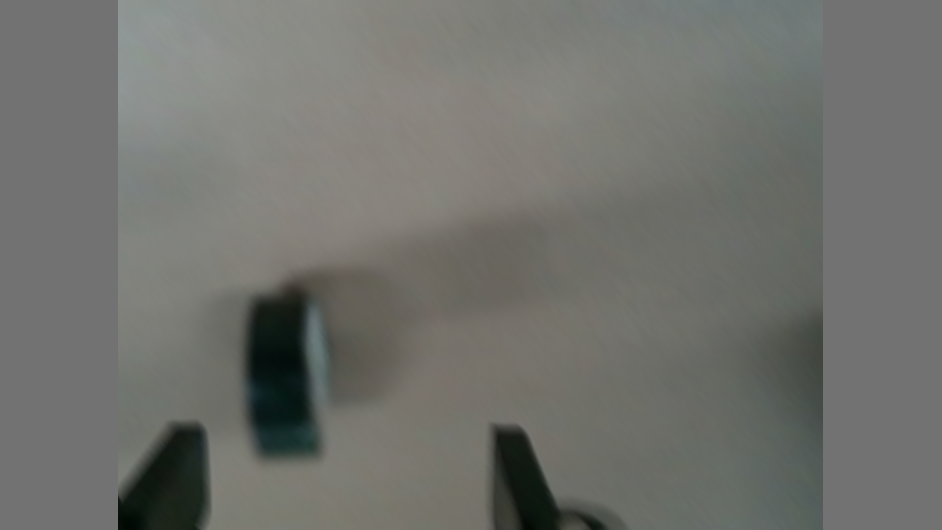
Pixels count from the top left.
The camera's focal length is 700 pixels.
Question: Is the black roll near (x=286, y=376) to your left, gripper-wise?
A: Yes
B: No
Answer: A: Yes

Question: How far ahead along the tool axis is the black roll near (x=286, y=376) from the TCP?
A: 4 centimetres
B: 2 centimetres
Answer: A: 4 centimetres

